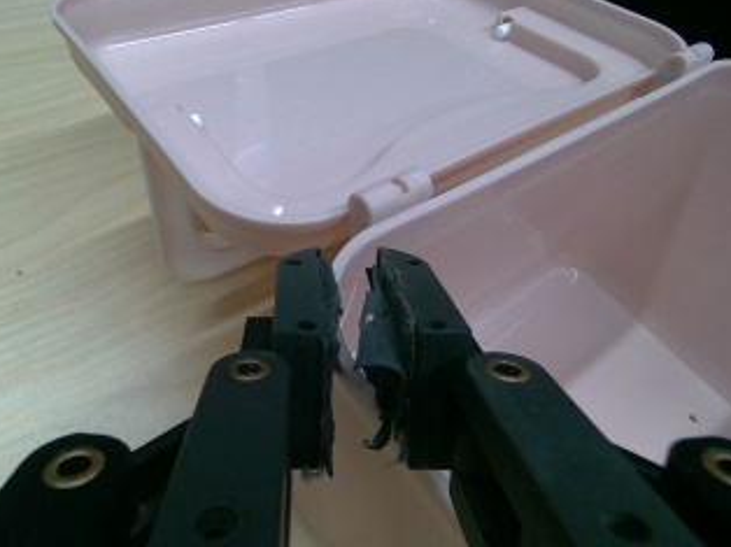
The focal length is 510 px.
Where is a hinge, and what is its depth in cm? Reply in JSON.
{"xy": [389, 196], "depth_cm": 12.4}
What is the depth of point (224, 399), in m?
0.066
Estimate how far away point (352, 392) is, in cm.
8.7
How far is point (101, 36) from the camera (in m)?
0.208
